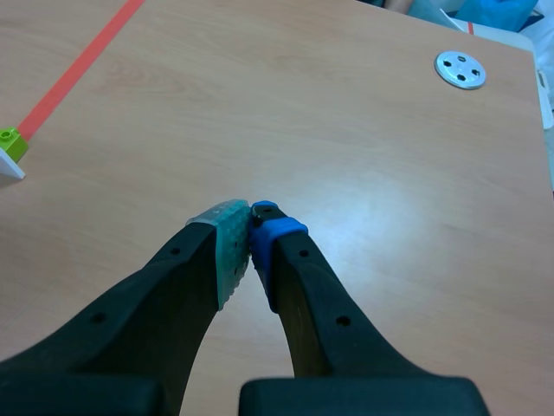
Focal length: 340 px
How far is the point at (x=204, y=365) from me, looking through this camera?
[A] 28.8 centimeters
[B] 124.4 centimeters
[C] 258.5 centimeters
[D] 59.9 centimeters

A

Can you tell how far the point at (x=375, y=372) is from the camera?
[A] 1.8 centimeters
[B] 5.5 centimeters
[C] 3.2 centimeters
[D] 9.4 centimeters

B

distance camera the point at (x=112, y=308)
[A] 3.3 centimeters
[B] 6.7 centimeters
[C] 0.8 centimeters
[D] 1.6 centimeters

B

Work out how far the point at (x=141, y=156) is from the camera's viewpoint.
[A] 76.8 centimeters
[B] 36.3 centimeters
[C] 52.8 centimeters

B

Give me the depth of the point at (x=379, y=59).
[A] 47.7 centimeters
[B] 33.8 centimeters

A

